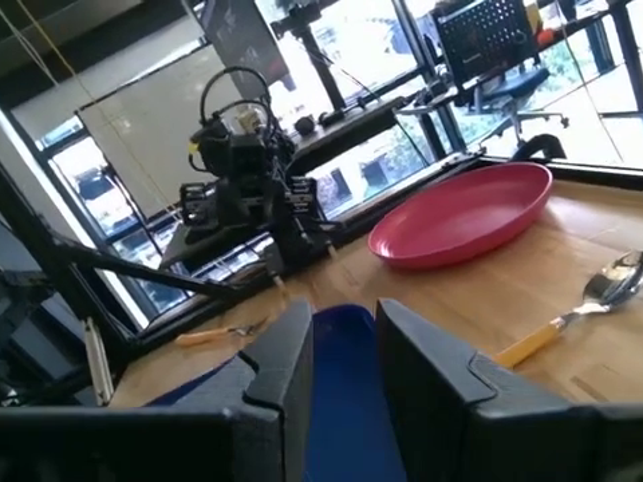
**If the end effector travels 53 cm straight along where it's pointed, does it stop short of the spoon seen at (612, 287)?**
No.

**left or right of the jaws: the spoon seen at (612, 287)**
Right.

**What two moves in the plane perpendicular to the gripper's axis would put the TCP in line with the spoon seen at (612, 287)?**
23.1 cm to the right and 9.7 cm down.

